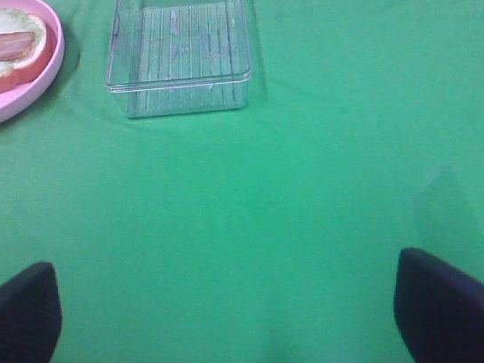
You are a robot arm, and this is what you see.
In the photo, the empty tray seen at (177, 53) is found to the left of the gripper.
Along the gripper's pointing direction, the empty tray seen at (177, 53) lies ahead of the fingertips by 39.4 centimeters.
